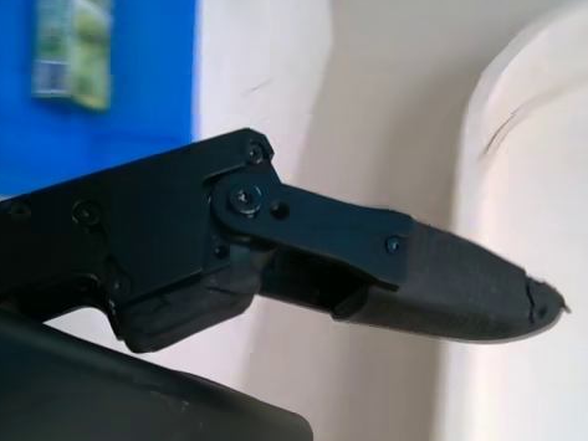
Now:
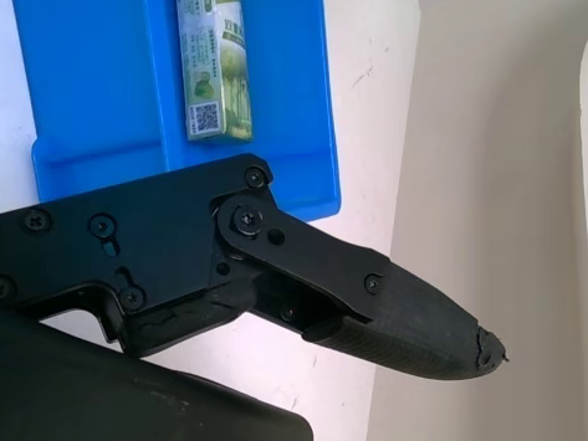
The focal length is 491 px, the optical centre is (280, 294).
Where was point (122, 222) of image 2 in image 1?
on the gripper
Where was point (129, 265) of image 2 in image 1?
on the gripper
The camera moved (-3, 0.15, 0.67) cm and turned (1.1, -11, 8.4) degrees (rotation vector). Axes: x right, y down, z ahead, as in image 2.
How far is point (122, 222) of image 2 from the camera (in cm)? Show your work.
In image 1: it moves with the camera, so can't triangulate
Depth by eye ≈ 7.2 cm
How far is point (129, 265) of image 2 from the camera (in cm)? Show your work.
In image 1: it moves with the camera, so can't triangulate
Depth by eye ≈ 7.1 cm
